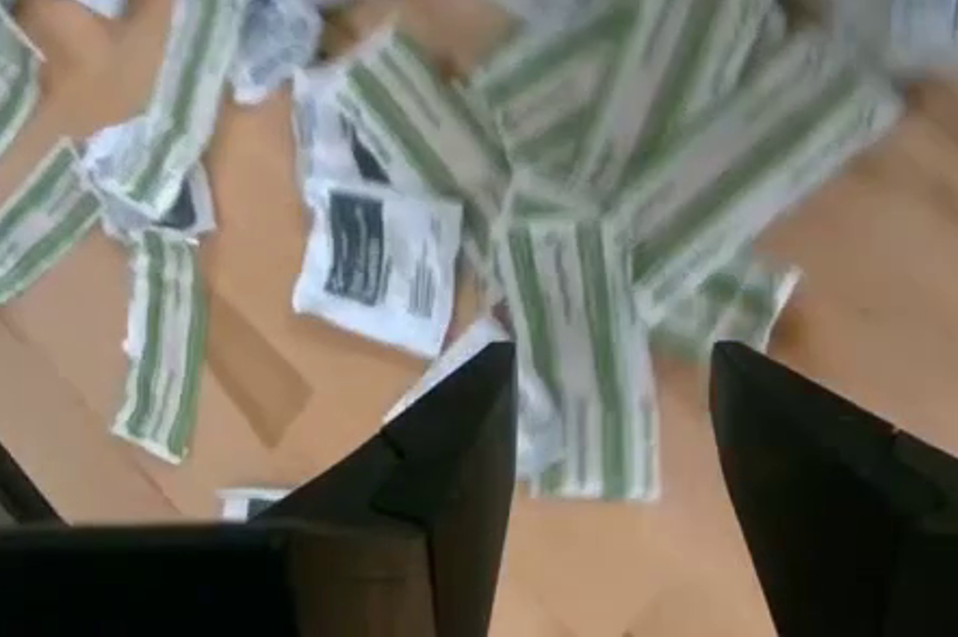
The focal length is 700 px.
Q1. Scanning the picture left to right like English text, which would you reach first, the green-striped strip packet at (566,271) or the narrow green-and-white paper strip packet at (46,217)?
A1. The narrow green-and-white paper strip packet.

Q2. Sweeping a sheet leftward across the whole view, which ends up covered first: the narrow green-and-white paper strip packet at (46,217) or the green-striped strip packet at (566,271)?
A2. The green-striped strip packet.

